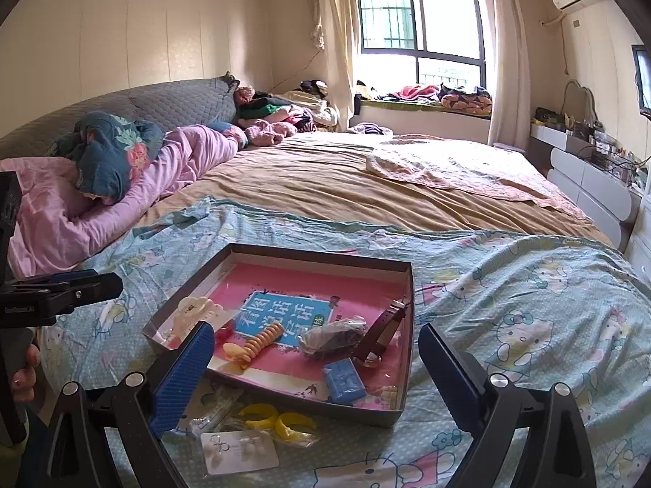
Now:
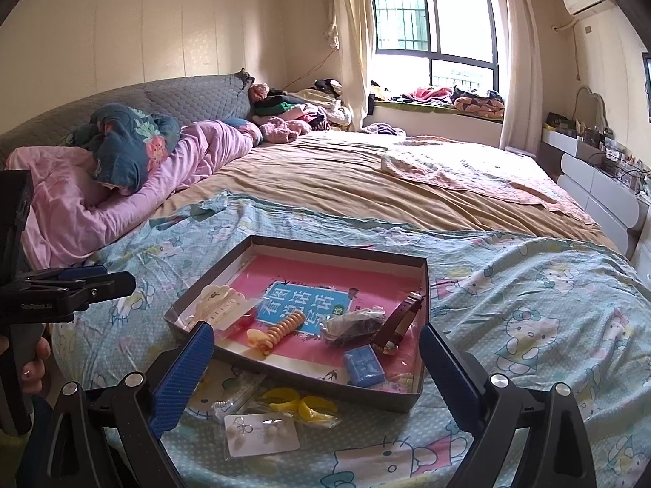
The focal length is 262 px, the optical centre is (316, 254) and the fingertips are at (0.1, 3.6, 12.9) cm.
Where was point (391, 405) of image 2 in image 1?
[373, 421]
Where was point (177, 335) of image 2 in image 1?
[156, 349]
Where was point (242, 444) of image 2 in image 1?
[220, 463]
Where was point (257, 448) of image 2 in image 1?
[235, 466]
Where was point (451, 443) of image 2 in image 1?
[438, 459]
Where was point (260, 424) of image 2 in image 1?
[237, 441]
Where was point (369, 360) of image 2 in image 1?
[348, 374]
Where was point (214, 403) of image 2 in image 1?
[192, 420]
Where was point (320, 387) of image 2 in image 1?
[299, 403]
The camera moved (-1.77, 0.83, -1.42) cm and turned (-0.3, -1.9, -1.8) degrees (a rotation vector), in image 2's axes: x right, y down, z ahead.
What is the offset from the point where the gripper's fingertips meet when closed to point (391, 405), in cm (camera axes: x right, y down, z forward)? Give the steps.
Same point in image 1: (373, 421)
Lens distortion: too large to triangulate
Depth ≈ 20.7 cm
Right of the camera ≈ 7.0 cm
Down from the camera ≈ 14.1 cm
Offset = (right, down, depth) − fingertips = (7.0, 14.1, 20.7) − (0.1, 3.6, 12.9) = (6.9, 10.5, 7.8) cm
Is that point where the fingertips would close? no
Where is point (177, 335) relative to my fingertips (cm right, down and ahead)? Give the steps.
Same point in image 1: (156, 349)
Lens distortion: too large to triangulate
Depth ≈ 28.5 cm
Right of the camera ≈ -17.5 cm
Down from the camera ≈ 10.2 cm
Offset = (right, down, depth) − fingertips = (-17.5, 10.2, 28.5) − (0.1, 3.6, 12.9) = (-17.6, 6.6, 15.6) cm
Is that point where the fingertips would close? no
